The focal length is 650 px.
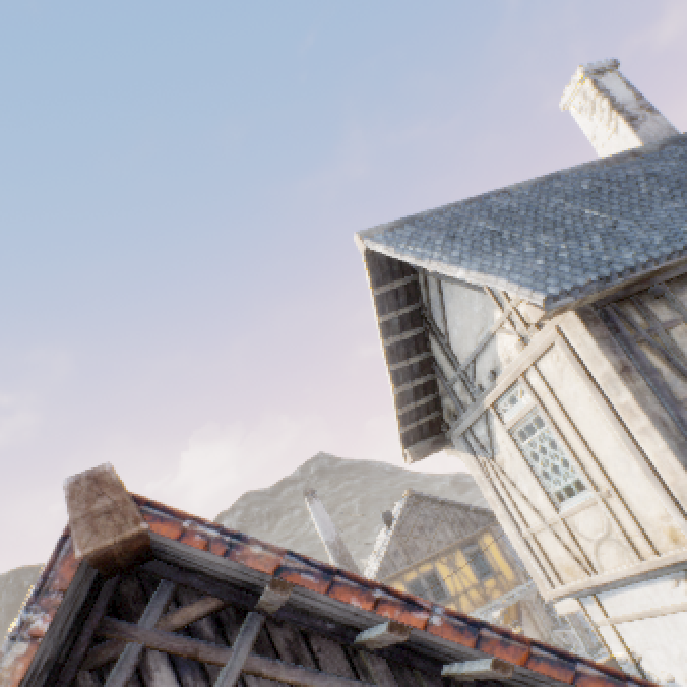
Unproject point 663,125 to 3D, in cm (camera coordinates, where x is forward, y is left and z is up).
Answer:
(1331, -611, 410)

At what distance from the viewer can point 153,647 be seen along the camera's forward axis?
2.85 meters

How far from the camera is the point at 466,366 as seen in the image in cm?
1015

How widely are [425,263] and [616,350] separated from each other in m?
2.69

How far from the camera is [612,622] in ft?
29.4

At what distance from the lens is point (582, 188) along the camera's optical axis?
1089cm

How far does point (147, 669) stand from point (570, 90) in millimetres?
14141

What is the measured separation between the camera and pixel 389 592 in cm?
259

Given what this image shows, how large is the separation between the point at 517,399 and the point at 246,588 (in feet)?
22.4

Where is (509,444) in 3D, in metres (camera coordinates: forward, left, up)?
(9.62, -2.43, -1.53)

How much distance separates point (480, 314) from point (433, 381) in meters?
2.02

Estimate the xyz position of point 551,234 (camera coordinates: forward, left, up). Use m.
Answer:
(9.27, -2.84, 1.43)

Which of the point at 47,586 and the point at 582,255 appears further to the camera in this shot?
the point at 582,255

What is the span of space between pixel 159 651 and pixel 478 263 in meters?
6.67

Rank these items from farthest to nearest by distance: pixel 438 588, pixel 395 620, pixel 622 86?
pixel 438 588 > pixel 622 86 > pixel 395 620

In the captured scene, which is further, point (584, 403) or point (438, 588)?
point (438, 588)

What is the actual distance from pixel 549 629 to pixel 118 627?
92.7ft

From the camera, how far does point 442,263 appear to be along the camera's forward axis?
28.4ft

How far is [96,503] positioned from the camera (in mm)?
2498

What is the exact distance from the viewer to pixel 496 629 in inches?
103

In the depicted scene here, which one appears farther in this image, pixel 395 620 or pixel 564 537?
pixel 564 537

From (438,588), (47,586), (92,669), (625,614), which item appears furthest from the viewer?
(438,588)

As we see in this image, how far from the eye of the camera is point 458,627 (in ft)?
8.41
